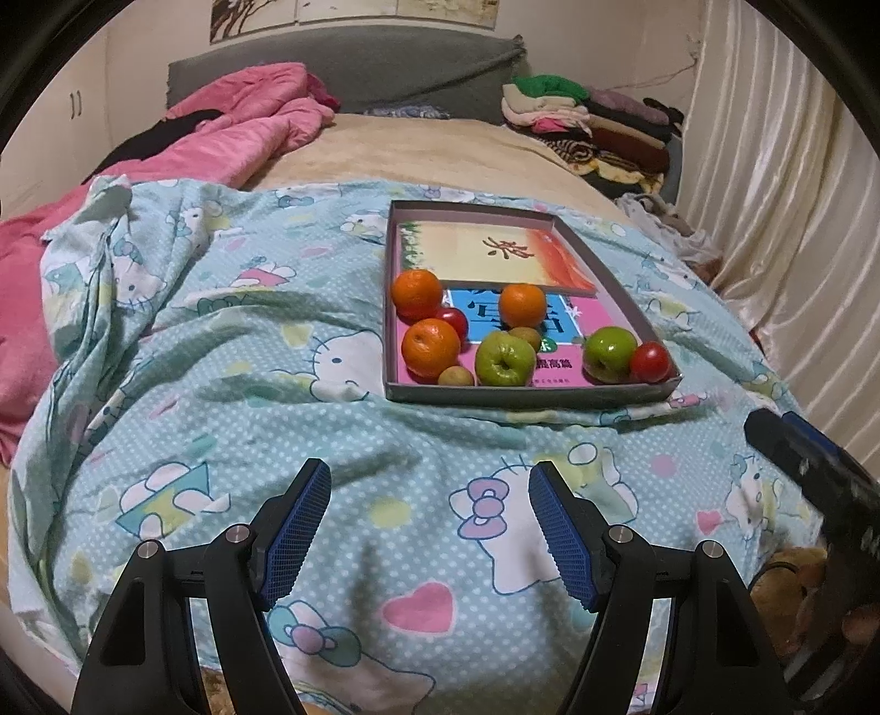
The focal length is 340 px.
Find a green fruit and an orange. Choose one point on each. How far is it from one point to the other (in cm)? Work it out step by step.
Green fruit: pixel (456, 375), depth ≈ 20.6 cm
Orange: pixel (429, 348), depth ≈ 21.1 cm
Gap in the image plane ≈ 2.4 cm
Depth gap = 21.1 - 20.6 = 0.5 cm
Distance = sqrt(gap in the image plane^2 + depth gap^2) = sqrt(2.4^2 + 0.5^2) = 2.5 cm
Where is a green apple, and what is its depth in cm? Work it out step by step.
Position in the image: (505, 358)
Edge pixels: (474, 358), (535, 358)
Size in the image = 535 - 474 = 61 px
True size ≈ 3.7 cm
Depth = focal length * true size / size in the image = 340 * 3.7 / 61 = 20.6 cm
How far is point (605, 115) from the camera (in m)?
1.161
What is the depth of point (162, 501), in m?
0.140
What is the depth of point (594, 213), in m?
0.571
